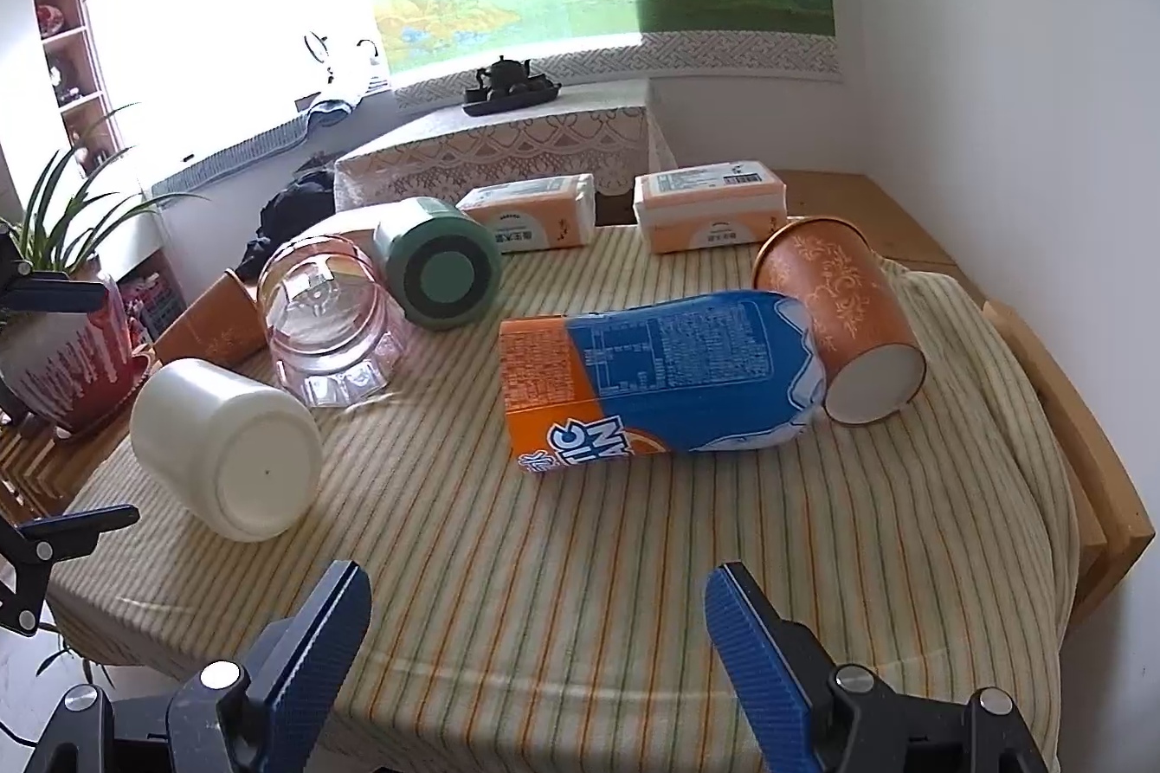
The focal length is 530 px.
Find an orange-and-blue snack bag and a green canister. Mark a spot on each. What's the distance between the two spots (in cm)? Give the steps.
Orange-and-blue snack bag: at (723, 370), depth ≈ 18.6 cm
Green canister: at (439, 260), depth ≈ 31.9 cm
Gap in the image plane ≈ 15.3 cm
Depth gap = 31.9 - 18.6 = 13.3 cm
Distance = √(gap in the image plane² + depth gap²) = √(15.3² + 13.3²) = 20.3 cm
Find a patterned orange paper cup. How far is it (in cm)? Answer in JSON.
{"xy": [819, 260], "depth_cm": 21.4}
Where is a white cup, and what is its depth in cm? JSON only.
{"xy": [228, 444], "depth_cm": 19.3}
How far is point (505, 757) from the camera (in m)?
0.15
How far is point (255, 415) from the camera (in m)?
0.20
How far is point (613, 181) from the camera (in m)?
1.00
